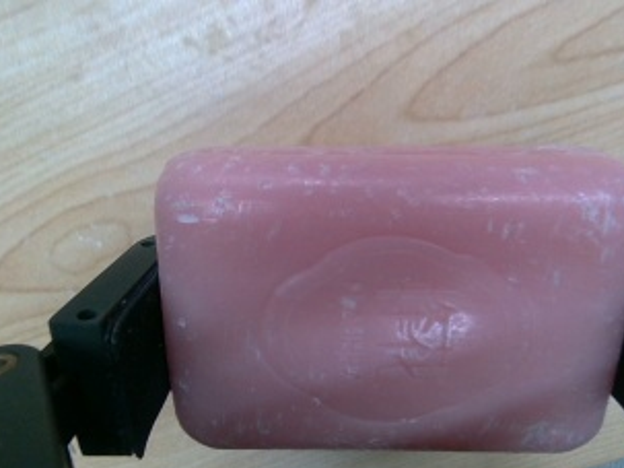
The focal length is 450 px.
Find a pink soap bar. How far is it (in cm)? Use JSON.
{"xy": [400, 283], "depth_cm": 6.5}
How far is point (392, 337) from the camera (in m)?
0.068
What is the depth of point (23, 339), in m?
0.133
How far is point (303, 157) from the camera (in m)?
0.064
